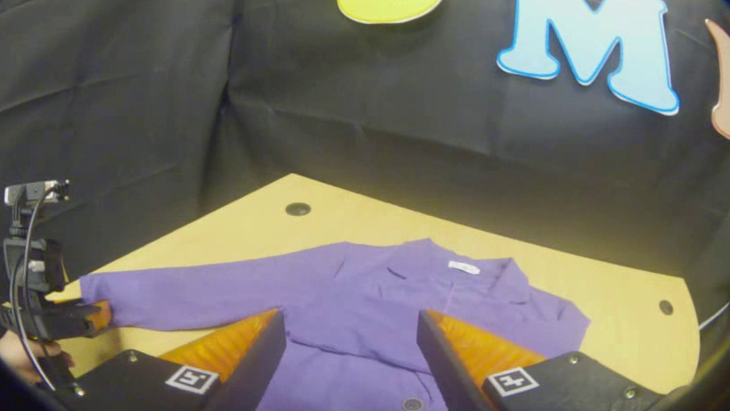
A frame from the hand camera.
<question>Who's farther from the camera here, the point at (172, 293) or the point at (208, 207)? Answer in a sentence.</question>
<answer>Of the pair the point at (172, 293) and the point at (208, 207), the one farther out is the point at (208, 207).</answer>
<question>Depth reading at the point at (334, 282)? No need to be exact. Answer in a sentence.</question>
<answer>The point at (334, 282) sits 418 mm from the camera.</answer>
<question>Distance of the point at (481, 88) from the lens? No need to be exact. Answer in a sentence.</question>
<answer>Along the camera's viewing axis, the point at (481, 88) is 461 mm out.</answer>
<question>Find the distance between the point at (481, 88) and the point at (208, 207). No need to be exact. Answer in a sentence.</question>
<answer>The point at (208, 207) lies at a distance from the point at (481, 88) of about 1007 mm.</answer>
<question>Let me check the distance from the point at (143, 277) to the point at (365, 253). No need to be exact. Answer in a sentence.</question>
<answer>The Euclidean distance from the point at (143, 277) to the point at (365, 253) measures 383 mm.</answer>
<question>camera to the point at (365, 253) distance pls
No need to be exact. Answer in a sentence.</question>
<answer>The camera's distance to the point at (365, 253) comes out to 481 mm.</answer>
<question>Would you say the point at (447, 124) sits under 800 mm away from the camera? Return a boolean.</question>
<answer>True</answer>
